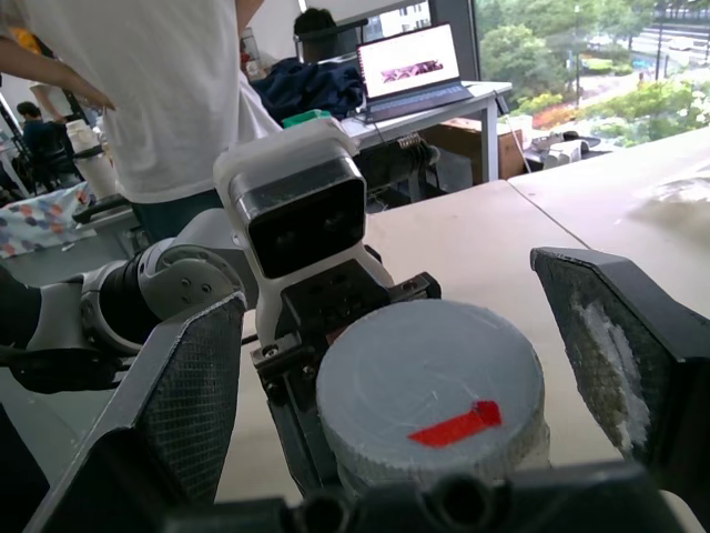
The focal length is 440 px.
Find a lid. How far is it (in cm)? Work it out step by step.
Pixel: (426, 383)
Opposite edges: (318, 404), (544, 381)
Apparent size = sqrt((544 - 318)^2 + (404 - 381)^2) = 227 px
Actual size ≈ 4.0 cm
Depth = focal length * actual size / apparent size = 440 * 4.0 / 227 = 7.8 cm
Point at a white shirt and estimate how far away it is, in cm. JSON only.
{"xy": [133, 101], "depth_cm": 91.5}
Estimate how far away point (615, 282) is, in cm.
7.2
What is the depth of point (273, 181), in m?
0.141
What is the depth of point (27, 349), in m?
0.255
